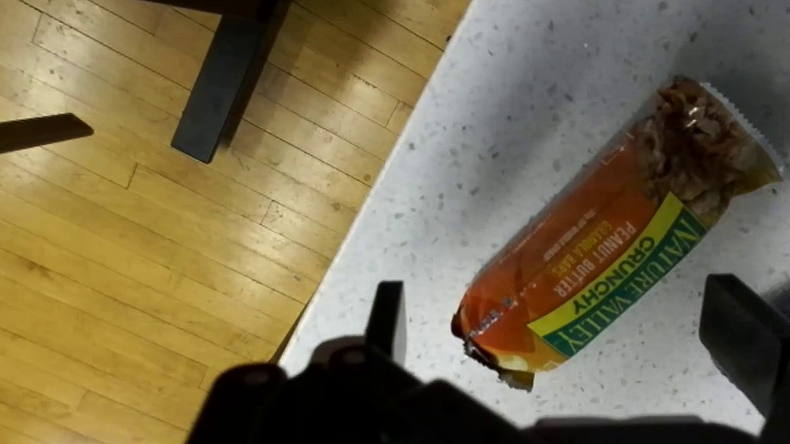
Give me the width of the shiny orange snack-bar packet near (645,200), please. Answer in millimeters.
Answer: 42
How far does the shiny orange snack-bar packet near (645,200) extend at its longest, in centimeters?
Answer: 11.4
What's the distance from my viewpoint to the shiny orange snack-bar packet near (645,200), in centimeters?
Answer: 17.0
